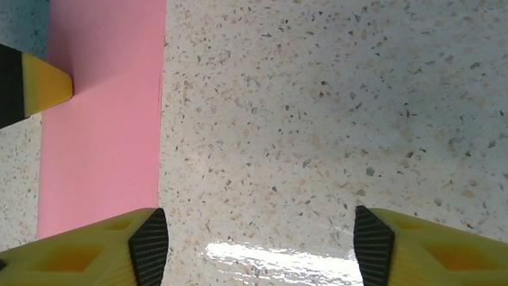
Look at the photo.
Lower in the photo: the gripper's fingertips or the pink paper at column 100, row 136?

The gripper's fingertips

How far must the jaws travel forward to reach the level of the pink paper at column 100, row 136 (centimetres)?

11.6 centimetres

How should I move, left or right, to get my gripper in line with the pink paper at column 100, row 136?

Left

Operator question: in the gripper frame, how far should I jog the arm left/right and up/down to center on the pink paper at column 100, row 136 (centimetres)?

Left by 10.2 centimetres, then down by 4.6 centimetres

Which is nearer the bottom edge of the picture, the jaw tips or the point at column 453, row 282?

The point at column 453, row 282

